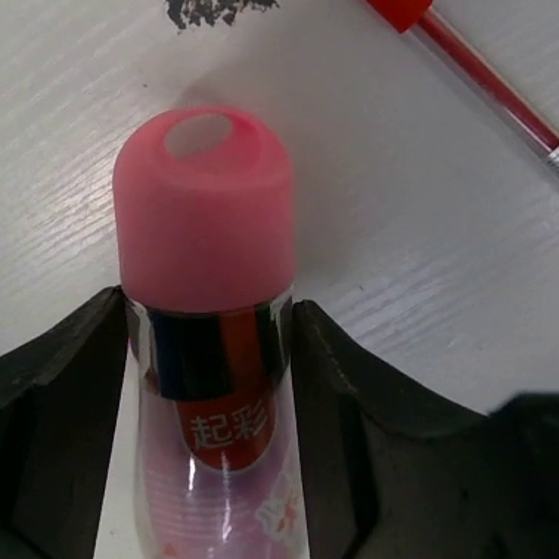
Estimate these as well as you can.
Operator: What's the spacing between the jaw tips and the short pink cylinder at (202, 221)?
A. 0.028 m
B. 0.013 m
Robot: A.
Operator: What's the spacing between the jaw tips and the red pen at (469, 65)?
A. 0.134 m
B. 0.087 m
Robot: B.
